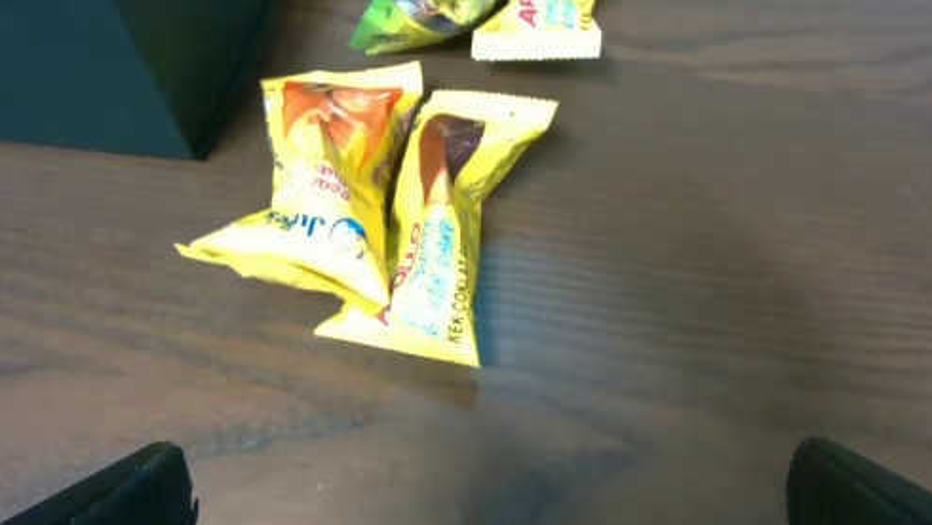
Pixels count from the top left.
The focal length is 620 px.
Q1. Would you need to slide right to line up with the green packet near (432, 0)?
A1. no

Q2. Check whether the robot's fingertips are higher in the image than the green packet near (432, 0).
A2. no

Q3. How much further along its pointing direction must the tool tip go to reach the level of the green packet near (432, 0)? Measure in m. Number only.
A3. 0.208

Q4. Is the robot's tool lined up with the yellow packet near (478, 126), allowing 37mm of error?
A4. yes

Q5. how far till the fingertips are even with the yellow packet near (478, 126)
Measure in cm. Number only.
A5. 15.0

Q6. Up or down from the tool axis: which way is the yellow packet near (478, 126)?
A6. up

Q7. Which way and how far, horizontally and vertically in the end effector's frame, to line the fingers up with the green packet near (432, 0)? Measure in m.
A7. 0.021 to the left and 0.064 up

